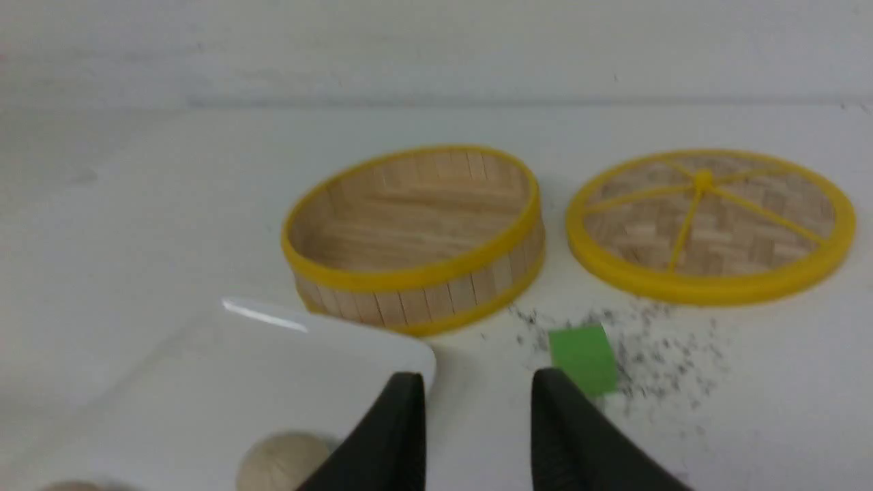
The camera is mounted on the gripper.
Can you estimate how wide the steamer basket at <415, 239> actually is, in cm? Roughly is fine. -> 20 cm
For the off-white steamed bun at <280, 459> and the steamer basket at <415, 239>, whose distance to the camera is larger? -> the steamer basket
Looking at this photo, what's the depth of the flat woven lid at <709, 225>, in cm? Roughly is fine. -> 48 cm
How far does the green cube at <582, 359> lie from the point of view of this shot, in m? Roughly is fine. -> 0.38 m
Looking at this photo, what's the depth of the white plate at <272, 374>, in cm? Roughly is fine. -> 46 cm
